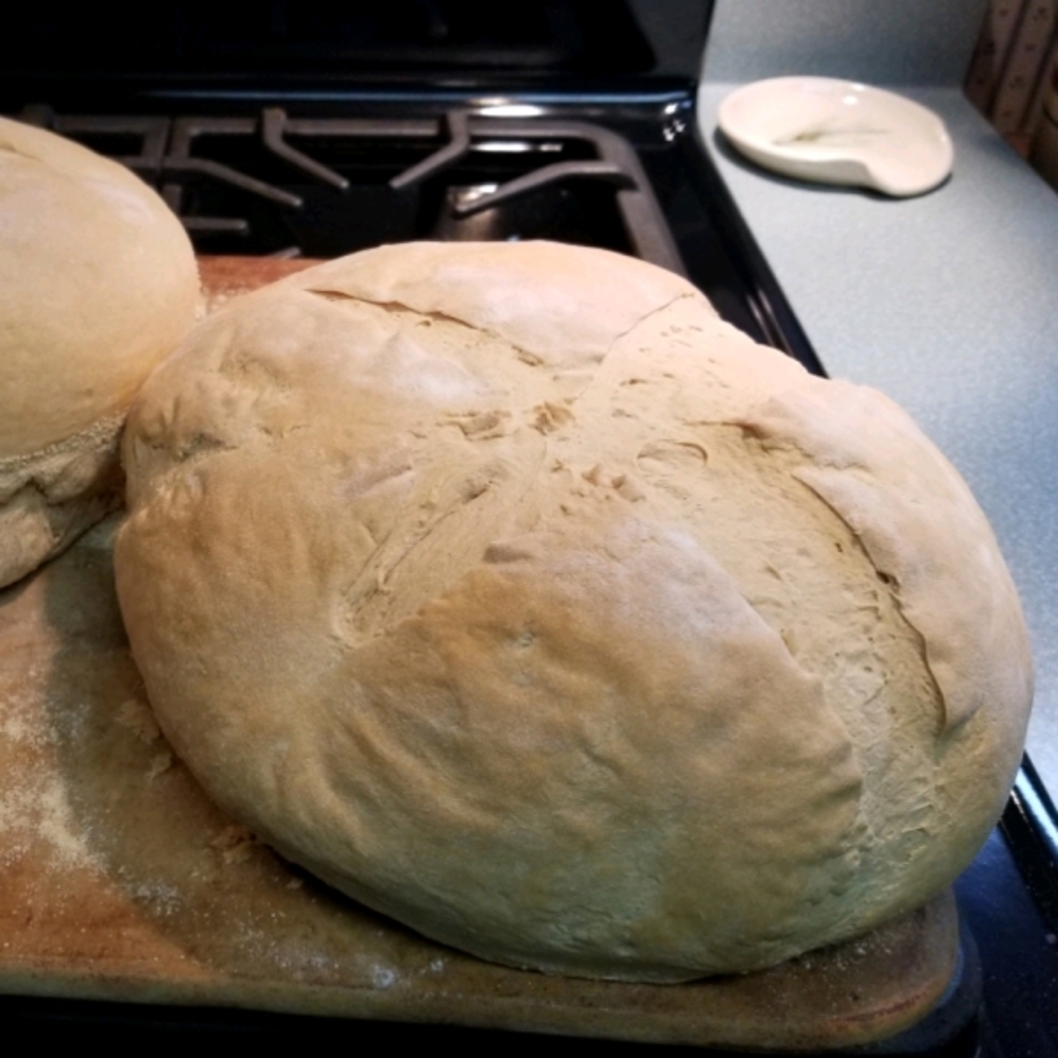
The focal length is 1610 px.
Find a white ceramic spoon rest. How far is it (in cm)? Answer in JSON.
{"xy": [838, 134], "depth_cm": 80.7}
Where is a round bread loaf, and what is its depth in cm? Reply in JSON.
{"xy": [568, 610], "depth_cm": 46.3}
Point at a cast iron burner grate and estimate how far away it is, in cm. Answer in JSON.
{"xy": [381, 180], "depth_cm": 74.8}
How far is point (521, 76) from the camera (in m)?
0.784
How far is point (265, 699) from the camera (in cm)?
47.9
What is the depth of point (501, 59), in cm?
77.8
